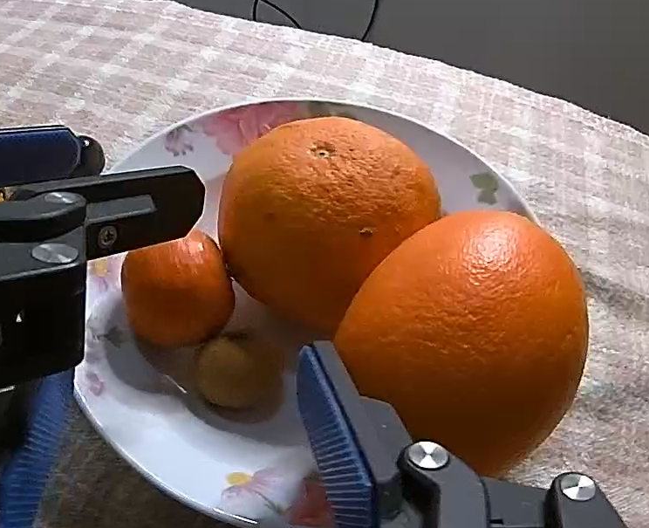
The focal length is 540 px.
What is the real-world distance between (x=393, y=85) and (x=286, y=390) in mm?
204

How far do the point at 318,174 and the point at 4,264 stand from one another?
10.4cm

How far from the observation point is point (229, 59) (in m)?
0.304

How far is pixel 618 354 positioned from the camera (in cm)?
20.4

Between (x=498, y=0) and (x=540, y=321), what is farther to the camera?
(x=498, y=0)

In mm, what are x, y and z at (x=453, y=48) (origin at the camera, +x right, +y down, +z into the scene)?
(162, -244, 586)

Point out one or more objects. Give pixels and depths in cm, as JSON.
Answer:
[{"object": "floral white plate", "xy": [177, 448], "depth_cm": 13.9}, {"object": "kiwi", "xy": [237, 370], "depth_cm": 15.4}, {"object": "small mandarin", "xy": [177, 297], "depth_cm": 15.0}]

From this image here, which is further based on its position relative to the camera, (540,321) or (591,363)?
(591,363)

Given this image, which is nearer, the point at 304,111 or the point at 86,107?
the point at 304,111

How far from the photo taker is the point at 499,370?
0.106 metres

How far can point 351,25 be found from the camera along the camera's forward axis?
1.982ft

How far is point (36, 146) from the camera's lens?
0.141m

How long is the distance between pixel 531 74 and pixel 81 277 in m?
0.621

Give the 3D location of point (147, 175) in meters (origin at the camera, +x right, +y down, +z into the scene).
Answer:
(-0.041, -0.021, 0.120)

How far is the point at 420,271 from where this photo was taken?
121mm

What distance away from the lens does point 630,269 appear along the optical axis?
0.235 m

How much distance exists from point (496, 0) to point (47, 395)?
0.591m

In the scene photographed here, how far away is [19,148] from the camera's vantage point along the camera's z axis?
13.7 centimetres
